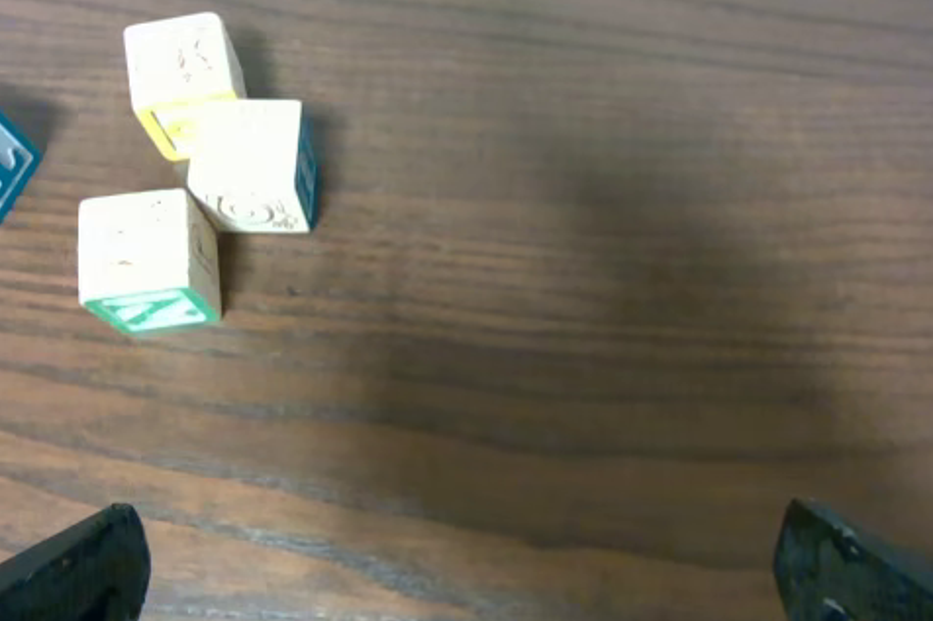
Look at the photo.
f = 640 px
[INFO] tool-frame move to the white block at (251, 163) (cm; count right and up and forward as positive): -5.7, 3.8, 11.1
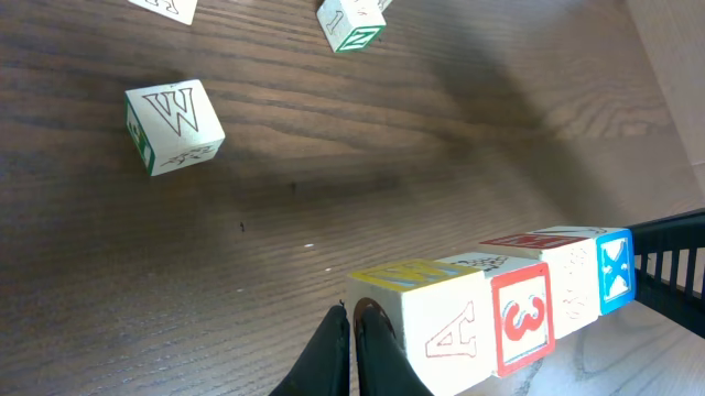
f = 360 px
[INFO] tool-frame move to the white block at (174, 128) (cm; use signs: + is right and up and forward): -7.4, 3.4, 7.5
